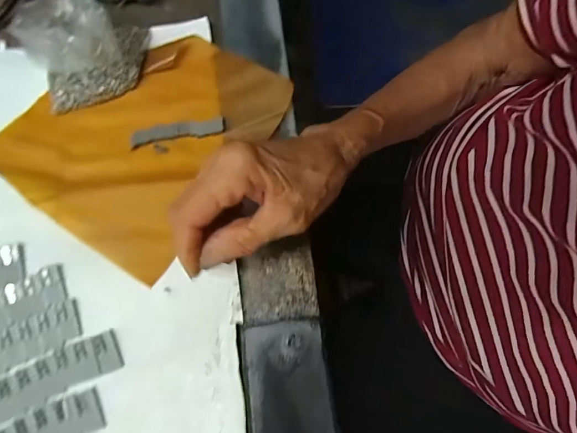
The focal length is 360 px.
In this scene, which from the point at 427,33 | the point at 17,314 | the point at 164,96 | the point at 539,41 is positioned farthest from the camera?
the point at 427,33

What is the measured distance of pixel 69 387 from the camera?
0.820 feet

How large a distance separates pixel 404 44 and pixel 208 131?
942 mm

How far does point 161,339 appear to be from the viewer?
0.259m

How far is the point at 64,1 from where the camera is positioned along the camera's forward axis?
301mm

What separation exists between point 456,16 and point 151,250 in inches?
45.30

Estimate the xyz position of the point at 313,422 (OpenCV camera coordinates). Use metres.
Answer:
(0.017, 0.137, 0.239)

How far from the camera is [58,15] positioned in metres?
0.304

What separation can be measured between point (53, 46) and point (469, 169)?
318 mm

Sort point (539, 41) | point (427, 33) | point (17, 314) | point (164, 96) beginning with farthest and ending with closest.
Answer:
1. point (427, 33)
2. point (164, 96)
3. point (17, 314)
4. point (539, 41)

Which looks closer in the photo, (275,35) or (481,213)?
(481,213)

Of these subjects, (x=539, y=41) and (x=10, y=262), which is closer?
(x=539, y=41)

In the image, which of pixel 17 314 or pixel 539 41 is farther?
pixel 17 314

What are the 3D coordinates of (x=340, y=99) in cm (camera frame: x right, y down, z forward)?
(16.3, -36.9, 116.1)

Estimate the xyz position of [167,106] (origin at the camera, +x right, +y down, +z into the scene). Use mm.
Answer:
(-102, -93, 311)

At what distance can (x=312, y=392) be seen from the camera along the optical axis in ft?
0.801

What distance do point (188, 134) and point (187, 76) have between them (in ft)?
0.187

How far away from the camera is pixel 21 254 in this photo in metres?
0.273

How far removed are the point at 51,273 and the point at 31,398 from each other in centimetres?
8.5

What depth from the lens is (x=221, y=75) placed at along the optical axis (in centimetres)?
31.2

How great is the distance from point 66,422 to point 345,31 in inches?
41.86

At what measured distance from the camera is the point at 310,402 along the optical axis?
0.243 m

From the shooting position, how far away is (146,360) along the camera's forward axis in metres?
0.255
